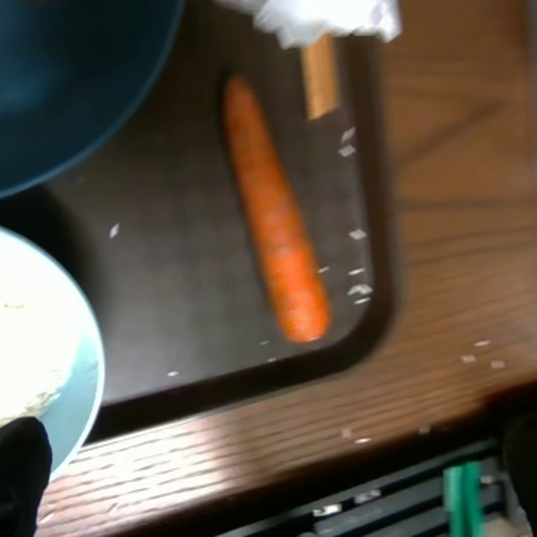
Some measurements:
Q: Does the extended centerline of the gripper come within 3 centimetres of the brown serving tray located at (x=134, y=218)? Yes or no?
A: no
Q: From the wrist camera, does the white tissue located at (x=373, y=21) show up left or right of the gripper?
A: right
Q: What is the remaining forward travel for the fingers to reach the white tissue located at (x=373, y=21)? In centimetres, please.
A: 18.6 centimetres
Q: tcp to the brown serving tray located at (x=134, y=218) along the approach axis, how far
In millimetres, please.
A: 150 millimetres
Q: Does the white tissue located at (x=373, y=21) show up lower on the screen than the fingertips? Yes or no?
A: no
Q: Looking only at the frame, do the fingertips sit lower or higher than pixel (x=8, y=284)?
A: lower
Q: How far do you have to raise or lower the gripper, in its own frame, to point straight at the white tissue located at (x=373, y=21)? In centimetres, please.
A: 7.7 centimetres up
